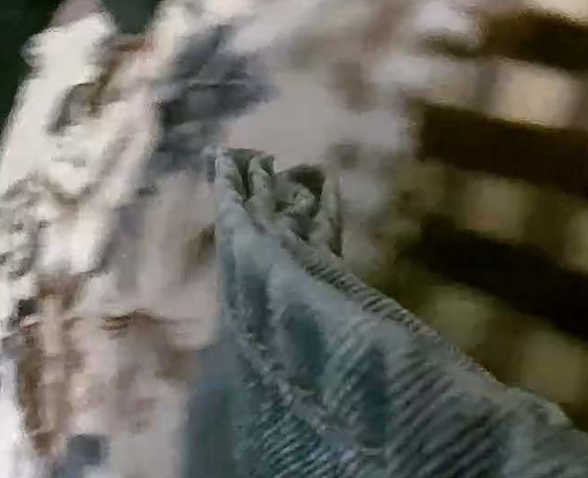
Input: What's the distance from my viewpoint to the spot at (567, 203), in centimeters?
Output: 15.9
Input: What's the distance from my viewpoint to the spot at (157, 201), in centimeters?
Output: 31.6
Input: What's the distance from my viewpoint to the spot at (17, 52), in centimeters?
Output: 61.2
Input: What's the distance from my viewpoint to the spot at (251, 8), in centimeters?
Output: 30.3
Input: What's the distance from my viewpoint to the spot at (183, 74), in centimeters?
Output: 33.4
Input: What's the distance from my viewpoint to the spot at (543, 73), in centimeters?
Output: 17.5
